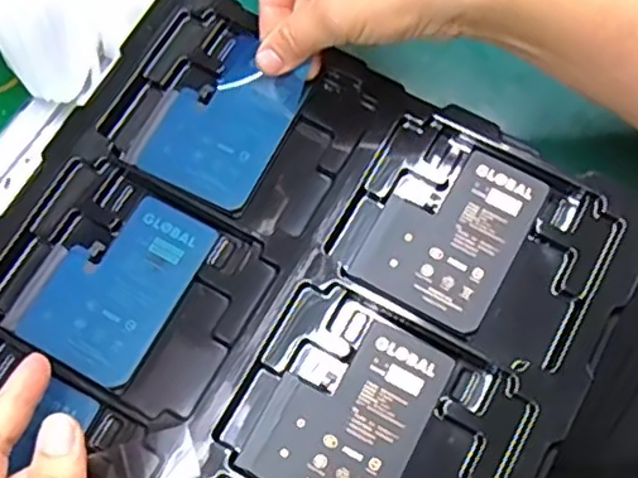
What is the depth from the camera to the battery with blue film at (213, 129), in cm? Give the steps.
Edges: (256, 39), (172, 185)
Actual size across the line of sight ≈ 8.6 cm
Size in the image = √((256 − 172)² + (185 − 39)²) = 168 px
Focal length ≈ 730 px
Depth = focal length × actual size ÷ size in the image = 730 × 8.6 ÷ 168 = 37.4 cm
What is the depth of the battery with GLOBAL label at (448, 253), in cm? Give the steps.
Edges: (487, 155), (408, 305)
Actual size across the line of sight ≈ 8.3 cm
Size in the image = √((487 − 408)² + (305 − 155)²) = 170 px
Depth = focal length × actual size ÷ size in the image = 730 × 8.3 ÷ 170 = 35.6 cm
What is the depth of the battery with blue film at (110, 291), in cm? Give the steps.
Edges: (160, 200), (57, 361)
Actual size across the line of sight ≈ 9.1 cm
Size in the image = √((160 − 57)² + (361 − 200)²) = 191 px
Depth = focal length × actual size ÷ size in the image = 730 × 9.1 ÷ 191 = 34.8 cm
